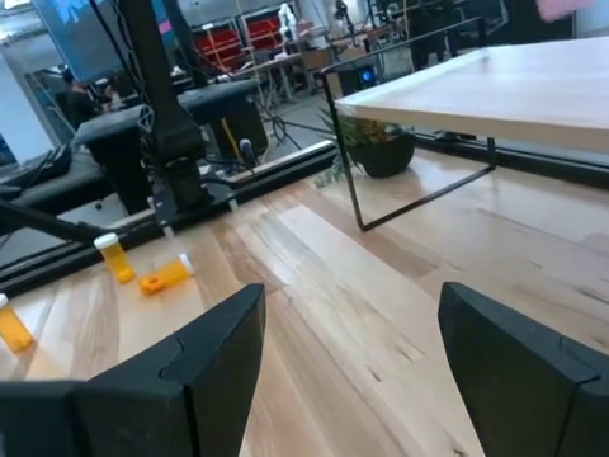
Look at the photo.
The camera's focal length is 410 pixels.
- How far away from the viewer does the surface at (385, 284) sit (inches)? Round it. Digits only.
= 15
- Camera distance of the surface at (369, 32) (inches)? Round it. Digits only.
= 169
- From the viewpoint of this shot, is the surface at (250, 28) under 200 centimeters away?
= No.
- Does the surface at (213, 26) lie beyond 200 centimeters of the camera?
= Yes.
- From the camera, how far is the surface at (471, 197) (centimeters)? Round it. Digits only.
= 47
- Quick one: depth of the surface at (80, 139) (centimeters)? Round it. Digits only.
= 95
